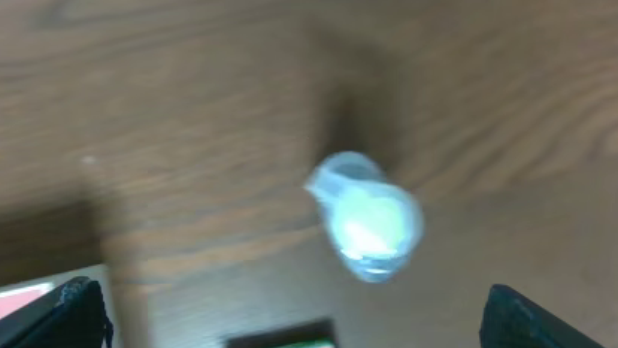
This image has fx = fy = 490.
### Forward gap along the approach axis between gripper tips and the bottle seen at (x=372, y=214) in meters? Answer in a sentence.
Looking down the gripper's axis, the fingertips are behind the bottle seen at (x=372, y=214) by 0.141 m.

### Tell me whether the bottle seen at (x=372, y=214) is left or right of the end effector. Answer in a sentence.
In this image, the bottle seen at (x=372, y=214) sits on the gripper's right.

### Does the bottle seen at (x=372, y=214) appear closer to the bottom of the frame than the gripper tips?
No.

